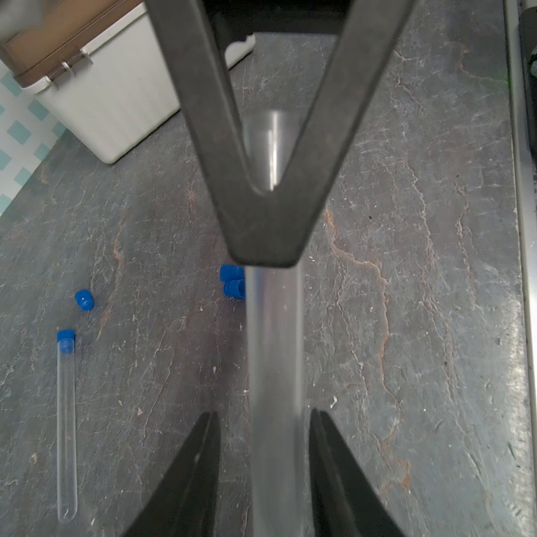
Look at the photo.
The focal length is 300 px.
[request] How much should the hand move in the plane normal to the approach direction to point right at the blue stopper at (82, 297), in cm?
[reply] You'd move 20.1 cm left and 9.8 cm down.
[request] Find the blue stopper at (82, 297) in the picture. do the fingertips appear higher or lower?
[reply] The fingertips are lower in the picture.
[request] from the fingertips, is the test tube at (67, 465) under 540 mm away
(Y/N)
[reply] Y.
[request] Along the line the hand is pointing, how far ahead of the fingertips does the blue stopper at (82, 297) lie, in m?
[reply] Around 0.220 m to go.
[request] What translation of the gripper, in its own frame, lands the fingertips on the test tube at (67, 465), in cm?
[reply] You'd move 17.0 cm left, 17.9 cm down and 9.6 cm forward.
